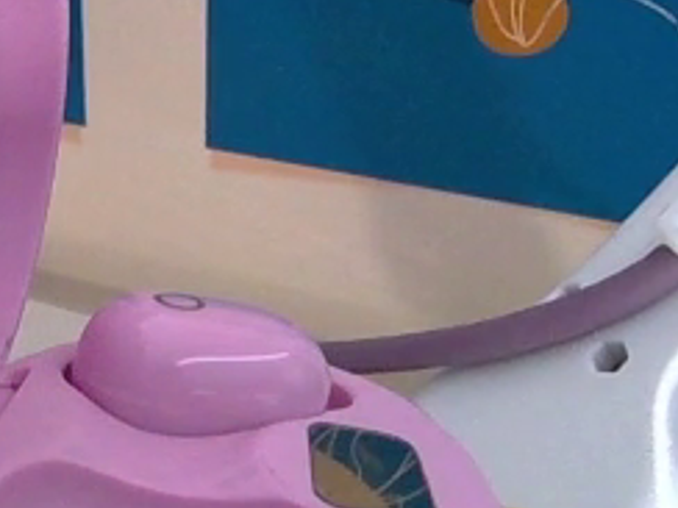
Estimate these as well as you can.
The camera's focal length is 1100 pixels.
Estimate the seated earbud's real width, not how big it looks in the image. Use centimeters.
1.1 centimetres
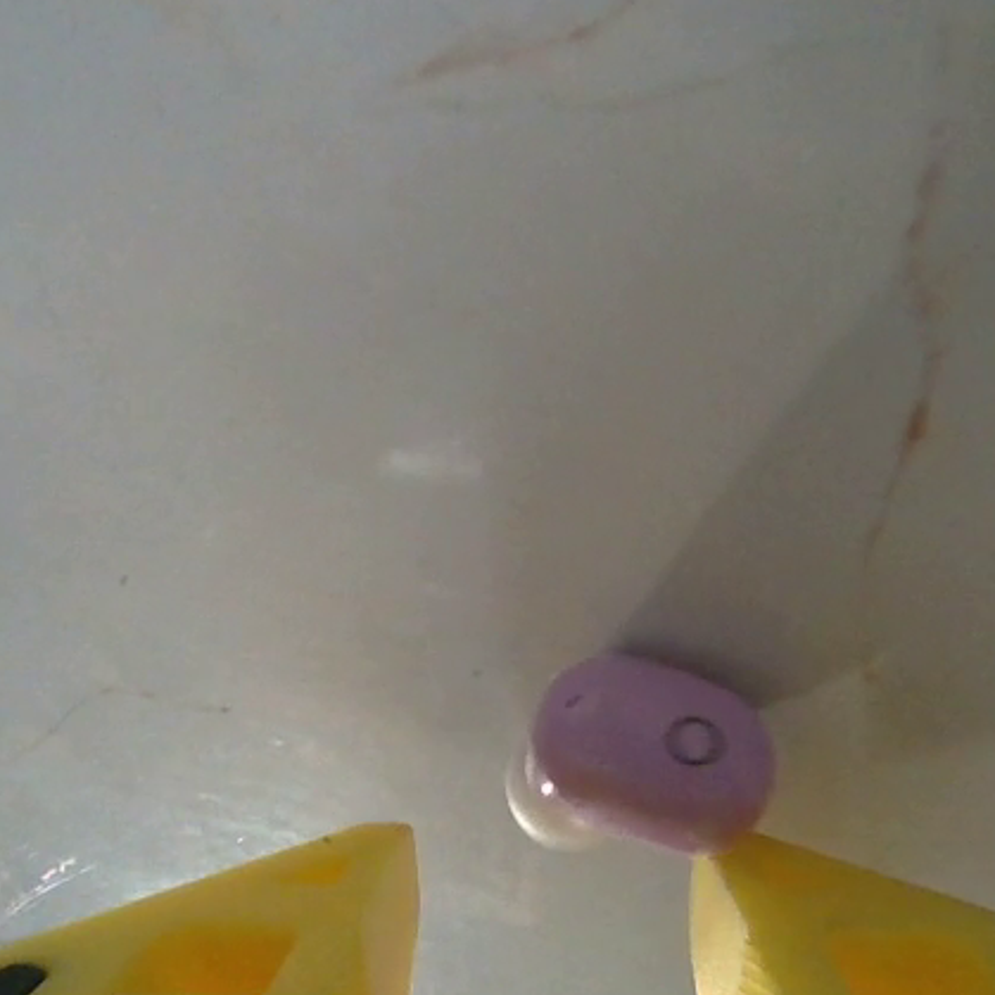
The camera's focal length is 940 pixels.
Estimate the purple earbud at <644, 749>'s real width, not how big it looks in the image. Use centimeters.
1.6 centimetres
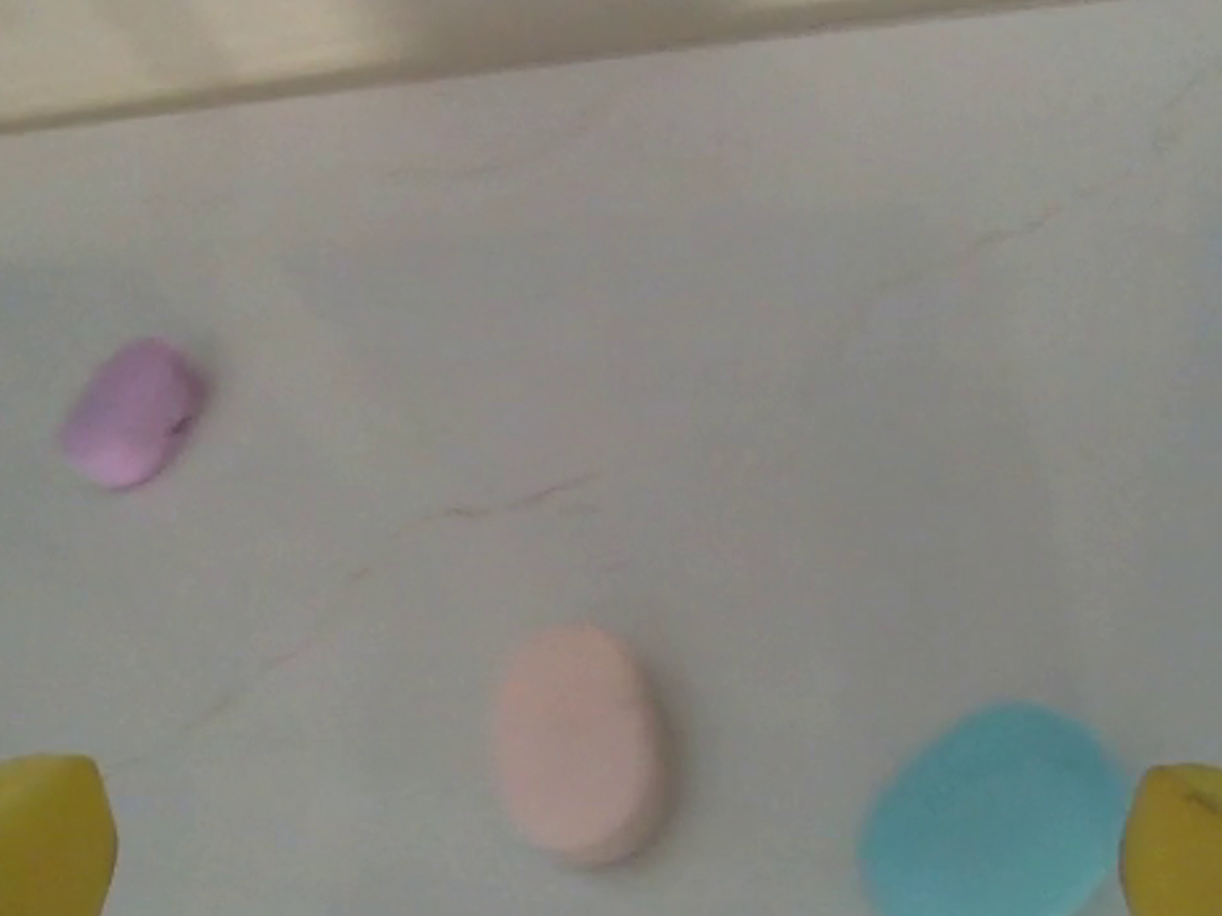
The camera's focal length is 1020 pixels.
Estimate the purple case's real width, not how big it looks in the image.
A) 38.1 centimetres
B) 4.2 centimetres
C) 8.8 centimetres
D) 18.3 centimetres
B
